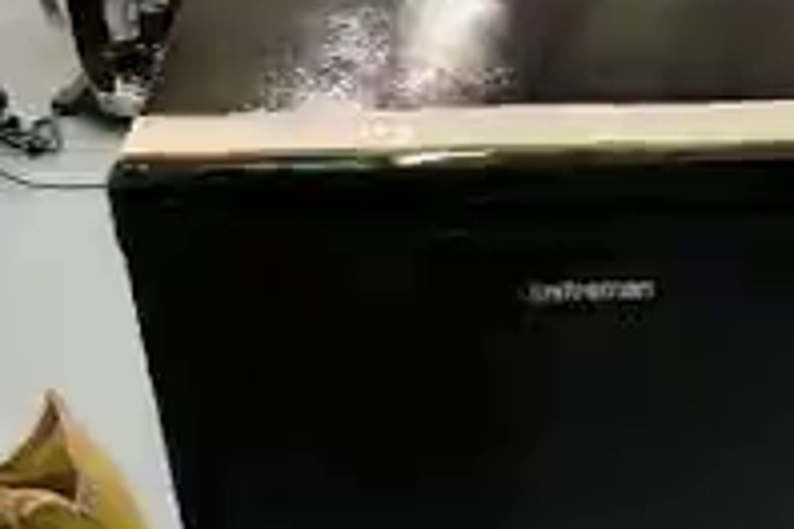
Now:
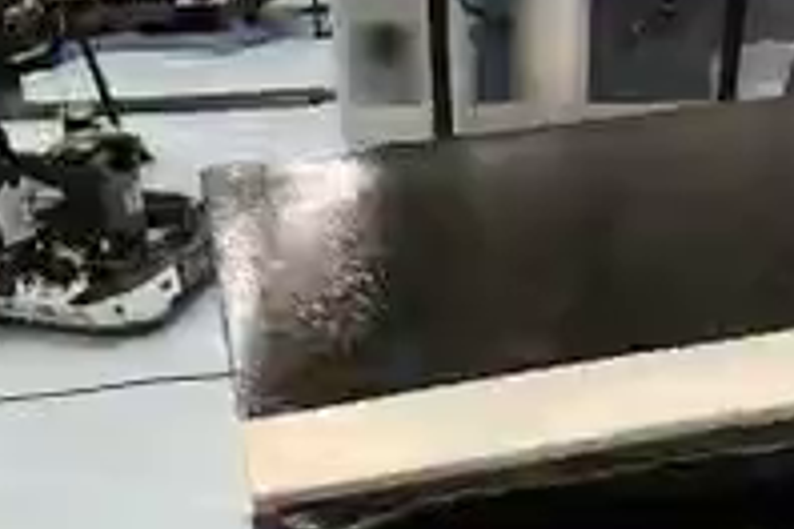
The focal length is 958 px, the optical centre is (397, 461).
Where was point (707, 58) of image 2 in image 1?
out of view
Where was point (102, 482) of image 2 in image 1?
hidden
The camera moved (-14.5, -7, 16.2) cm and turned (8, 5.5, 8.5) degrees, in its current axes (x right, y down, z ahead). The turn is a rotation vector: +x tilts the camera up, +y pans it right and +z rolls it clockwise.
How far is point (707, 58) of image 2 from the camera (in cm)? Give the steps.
In image 1: out of view, so can't triangulate
Depth ~ 302.6 cm
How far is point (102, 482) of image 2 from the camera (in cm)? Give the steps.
In image 1: hidden, so can't triangulate
Depth ~ 170.9 cm
